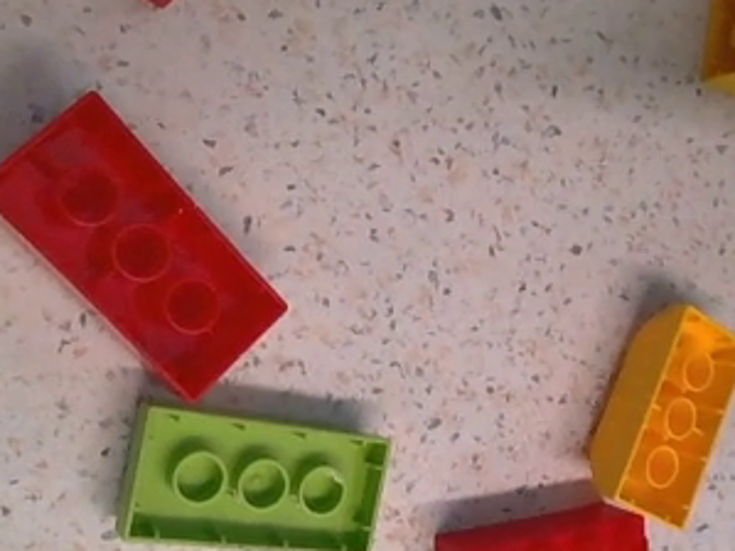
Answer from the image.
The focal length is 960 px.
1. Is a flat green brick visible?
yes
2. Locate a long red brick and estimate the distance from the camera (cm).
(131, 244), 21.4 cm
